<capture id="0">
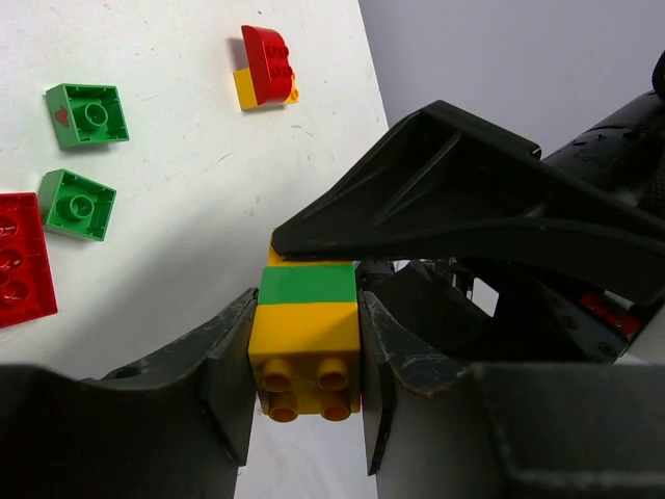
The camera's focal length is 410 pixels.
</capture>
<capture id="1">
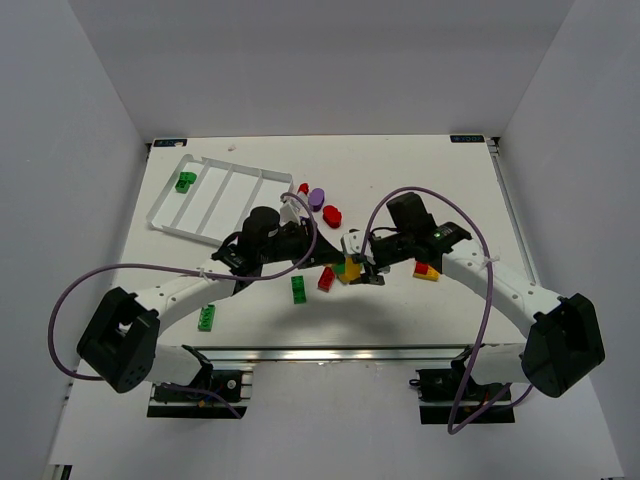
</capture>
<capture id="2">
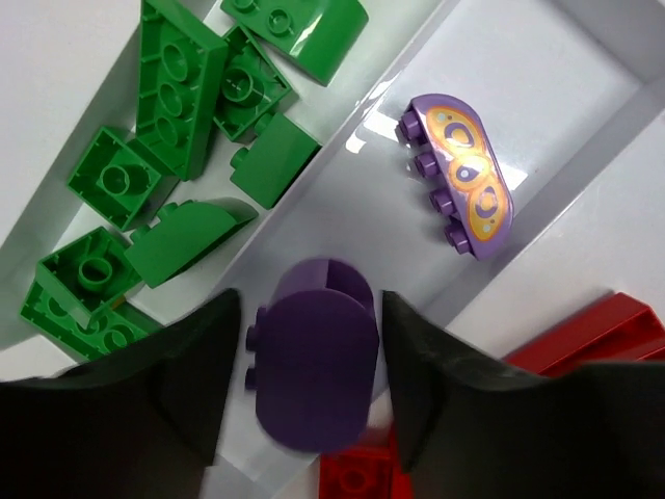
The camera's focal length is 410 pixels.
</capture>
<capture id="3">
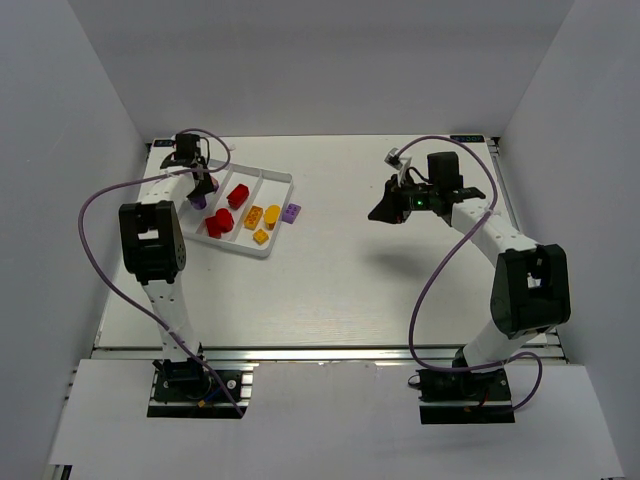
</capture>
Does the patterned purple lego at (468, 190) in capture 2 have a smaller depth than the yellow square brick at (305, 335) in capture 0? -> nope
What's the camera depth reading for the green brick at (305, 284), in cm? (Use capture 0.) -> 13.3
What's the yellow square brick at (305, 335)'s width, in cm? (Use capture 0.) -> 3.0
